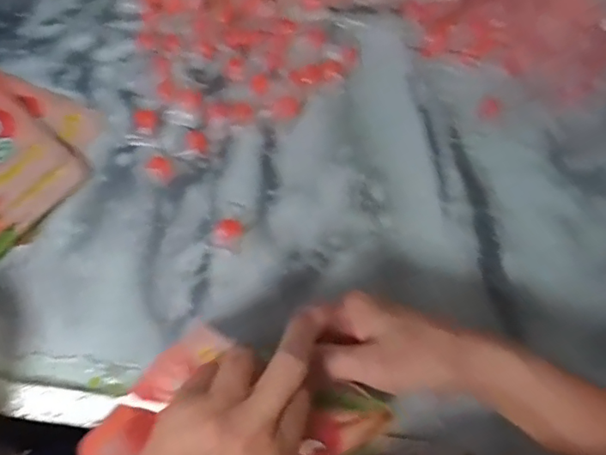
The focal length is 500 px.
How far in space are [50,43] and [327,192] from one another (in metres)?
0.348

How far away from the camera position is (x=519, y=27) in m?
0.491

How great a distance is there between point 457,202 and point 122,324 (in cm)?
33.2

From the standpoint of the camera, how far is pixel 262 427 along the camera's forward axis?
262mm

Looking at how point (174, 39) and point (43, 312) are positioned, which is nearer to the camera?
point (43, 312)

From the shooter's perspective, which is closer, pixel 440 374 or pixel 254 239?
pixel 440 374

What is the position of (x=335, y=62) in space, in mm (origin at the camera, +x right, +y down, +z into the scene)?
(32, -177, 521)

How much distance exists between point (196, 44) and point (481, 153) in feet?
1.031

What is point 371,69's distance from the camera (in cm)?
53.0

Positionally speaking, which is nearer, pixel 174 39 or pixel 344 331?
pixel 344 331

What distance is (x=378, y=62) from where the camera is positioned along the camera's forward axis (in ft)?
1.745

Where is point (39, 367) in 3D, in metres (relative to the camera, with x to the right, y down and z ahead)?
(-0.230, 0.121, 0.420)

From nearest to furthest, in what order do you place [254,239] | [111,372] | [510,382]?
[510,382] < [111,372] < [254,239]

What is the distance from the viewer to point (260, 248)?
18.61 inches

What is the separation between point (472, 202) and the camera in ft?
1.665

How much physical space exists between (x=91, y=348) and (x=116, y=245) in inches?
3.63

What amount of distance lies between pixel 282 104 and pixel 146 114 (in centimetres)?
14.1

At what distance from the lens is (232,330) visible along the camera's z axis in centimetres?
45.2

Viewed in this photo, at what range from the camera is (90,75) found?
0.492 meters

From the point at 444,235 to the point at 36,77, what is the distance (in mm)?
444

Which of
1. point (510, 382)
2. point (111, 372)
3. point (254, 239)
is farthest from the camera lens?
point (254, 239)

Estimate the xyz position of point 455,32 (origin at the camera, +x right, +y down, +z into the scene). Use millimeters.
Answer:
(156, -206, 527)

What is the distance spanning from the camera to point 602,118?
1.711 ft
